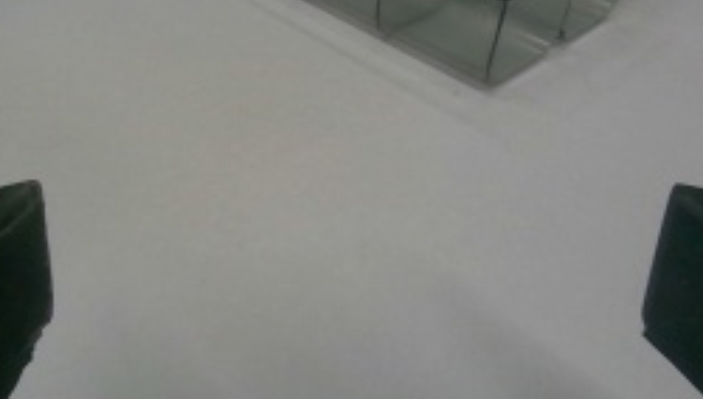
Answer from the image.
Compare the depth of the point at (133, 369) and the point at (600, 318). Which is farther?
the point at (600, 318)
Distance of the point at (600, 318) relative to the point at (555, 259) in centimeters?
roughly 2.3 centimeters
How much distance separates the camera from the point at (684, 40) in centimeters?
roughly 32.0 centimeters
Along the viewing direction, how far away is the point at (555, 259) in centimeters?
roughly 20.6 centimeters
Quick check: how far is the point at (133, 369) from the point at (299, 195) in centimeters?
roughly 8.3 centimeters
